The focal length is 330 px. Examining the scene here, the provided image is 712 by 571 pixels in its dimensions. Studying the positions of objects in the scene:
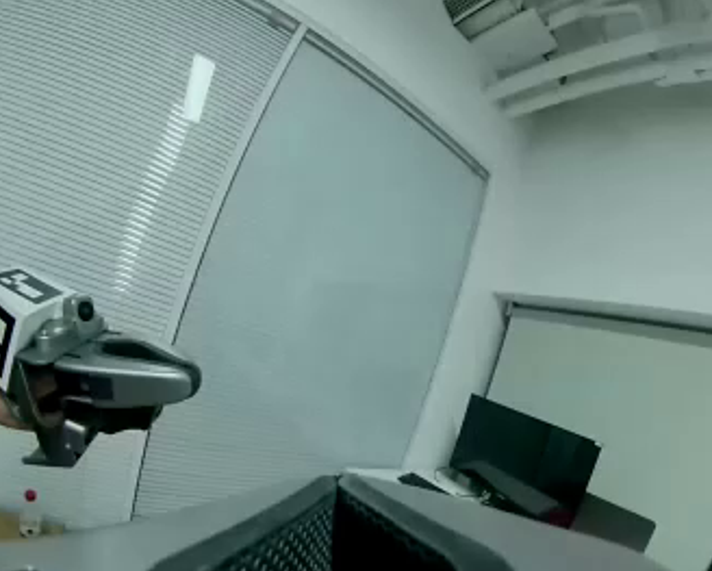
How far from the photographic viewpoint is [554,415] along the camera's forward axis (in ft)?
4.485

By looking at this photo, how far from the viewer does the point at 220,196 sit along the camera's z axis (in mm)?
1026

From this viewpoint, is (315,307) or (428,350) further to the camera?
(428,350)

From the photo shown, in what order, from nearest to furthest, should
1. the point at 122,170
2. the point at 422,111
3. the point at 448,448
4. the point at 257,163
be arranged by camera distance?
the point at 122,170, the point at 257,163, the point at 422,111, the point at 448,448

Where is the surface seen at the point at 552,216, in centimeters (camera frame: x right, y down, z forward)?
(106.3, -39.4, 164.8)

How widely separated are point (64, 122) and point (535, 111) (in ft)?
8.300

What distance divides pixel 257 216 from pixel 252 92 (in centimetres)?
45.2

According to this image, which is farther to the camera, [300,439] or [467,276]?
[467,276]

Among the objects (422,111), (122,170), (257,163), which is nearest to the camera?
(122,170)

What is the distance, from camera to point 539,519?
0.961 meters

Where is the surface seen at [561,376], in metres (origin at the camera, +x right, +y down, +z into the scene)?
(1.005, 0.424, 1.421)

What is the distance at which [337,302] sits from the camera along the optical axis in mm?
1263

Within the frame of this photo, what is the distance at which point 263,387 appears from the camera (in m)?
1.111

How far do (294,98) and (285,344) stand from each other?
91.4 cm

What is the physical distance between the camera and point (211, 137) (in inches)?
39.56

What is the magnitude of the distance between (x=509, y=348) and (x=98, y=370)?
1872mm

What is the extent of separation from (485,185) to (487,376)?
1.067 metres

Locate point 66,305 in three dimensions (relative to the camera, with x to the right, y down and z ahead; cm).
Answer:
(-23.6, 1.0, 21.5)

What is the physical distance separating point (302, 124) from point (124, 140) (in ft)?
2.021

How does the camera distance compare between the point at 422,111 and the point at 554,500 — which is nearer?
the point at 554,500

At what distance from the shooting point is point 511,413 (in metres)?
1.239

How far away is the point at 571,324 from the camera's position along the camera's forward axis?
1.479 m

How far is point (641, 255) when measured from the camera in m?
1.191
